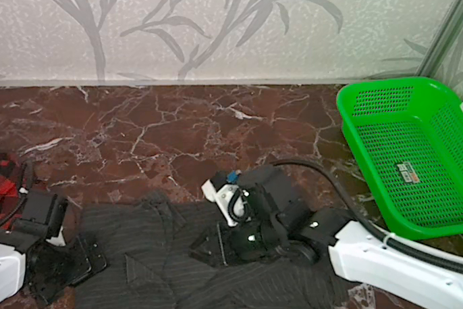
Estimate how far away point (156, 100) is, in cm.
121.9
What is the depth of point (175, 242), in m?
0.961
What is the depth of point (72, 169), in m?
1.095
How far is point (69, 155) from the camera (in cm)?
111.5
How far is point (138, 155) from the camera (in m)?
1.113
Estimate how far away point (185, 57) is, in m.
1.235
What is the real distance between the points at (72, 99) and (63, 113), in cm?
4.2
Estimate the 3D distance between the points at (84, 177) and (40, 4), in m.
0.399
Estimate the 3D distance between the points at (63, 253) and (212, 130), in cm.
49.9
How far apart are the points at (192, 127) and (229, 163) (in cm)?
12.8
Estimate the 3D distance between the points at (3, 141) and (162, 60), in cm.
43.0
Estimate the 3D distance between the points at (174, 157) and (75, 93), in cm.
31.0
